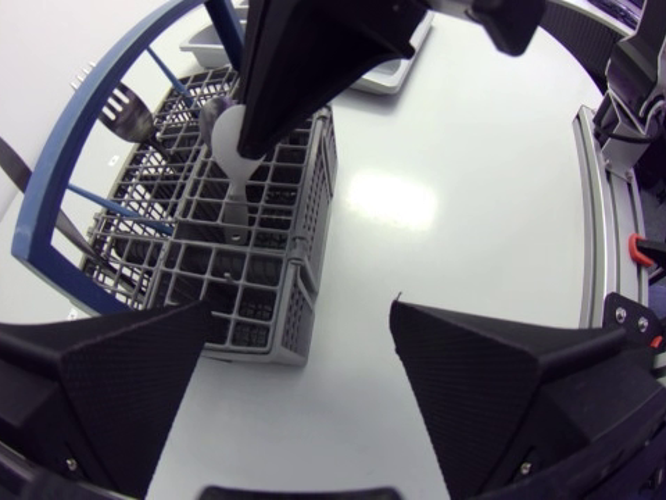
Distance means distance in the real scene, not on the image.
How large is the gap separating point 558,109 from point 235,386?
0.54 meters

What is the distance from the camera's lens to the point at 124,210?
169 millimetres

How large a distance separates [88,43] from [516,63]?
0.84 metres

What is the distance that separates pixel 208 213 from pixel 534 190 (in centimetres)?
32.8

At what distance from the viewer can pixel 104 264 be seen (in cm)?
15.7

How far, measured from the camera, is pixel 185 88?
223mm

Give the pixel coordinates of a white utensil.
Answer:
(237, 165)

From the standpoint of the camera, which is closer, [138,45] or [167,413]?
[167,413]

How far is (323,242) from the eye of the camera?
0.890ft

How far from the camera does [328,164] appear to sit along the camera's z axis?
25.7 cm

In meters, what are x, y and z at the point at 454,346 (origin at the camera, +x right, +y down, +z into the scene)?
(0.029, 0.023, 0.067)

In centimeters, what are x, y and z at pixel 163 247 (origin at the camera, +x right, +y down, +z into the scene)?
(-9.5, 0.0, 15.8)

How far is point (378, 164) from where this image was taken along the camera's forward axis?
322mm

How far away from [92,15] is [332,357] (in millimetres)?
774

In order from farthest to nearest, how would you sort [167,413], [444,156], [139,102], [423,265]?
[444,156] → [423,265] → [139,102] → [167,413]

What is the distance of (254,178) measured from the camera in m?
0.18

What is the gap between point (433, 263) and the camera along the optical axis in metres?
0.27

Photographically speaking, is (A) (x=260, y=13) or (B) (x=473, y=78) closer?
(A) (x=260, y=13)
